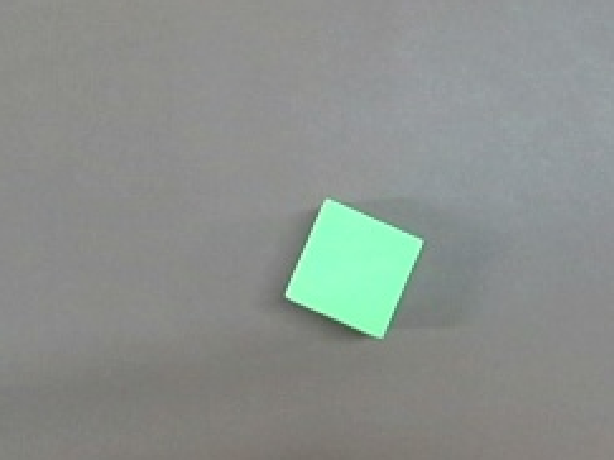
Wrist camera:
- What would you say the width of the green block is?
- 61 mm.
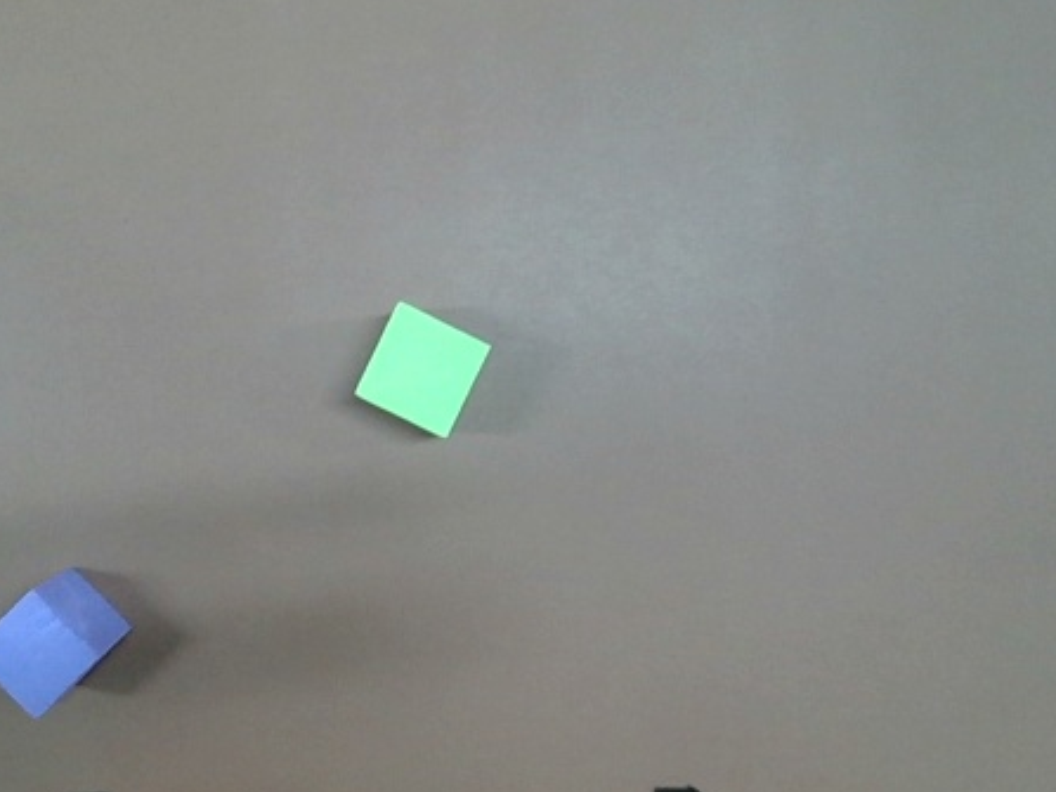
- What would you say the width of the purple block at (60, 630) is?
- 77 mm.
